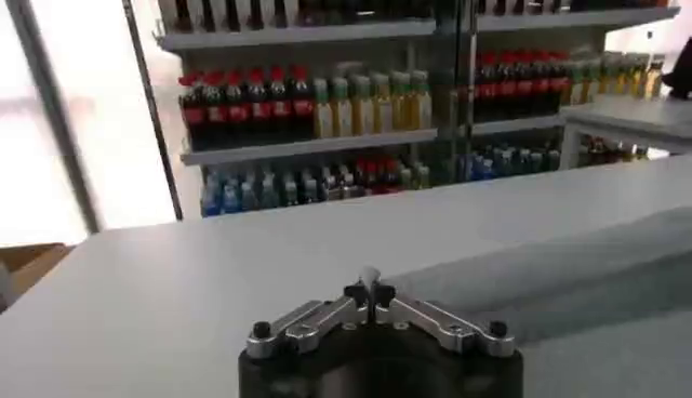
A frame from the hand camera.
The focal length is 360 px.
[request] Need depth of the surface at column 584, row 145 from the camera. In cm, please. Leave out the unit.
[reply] 147.0
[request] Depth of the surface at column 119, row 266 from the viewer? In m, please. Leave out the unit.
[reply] 0.376
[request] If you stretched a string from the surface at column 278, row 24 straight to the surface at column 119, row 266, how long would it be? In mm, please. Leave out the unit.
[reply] 1015
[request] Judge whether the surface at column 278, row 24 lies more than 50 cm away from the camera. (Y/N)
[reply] Y
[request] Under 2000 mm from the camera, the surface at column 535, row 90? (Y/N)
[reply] Y
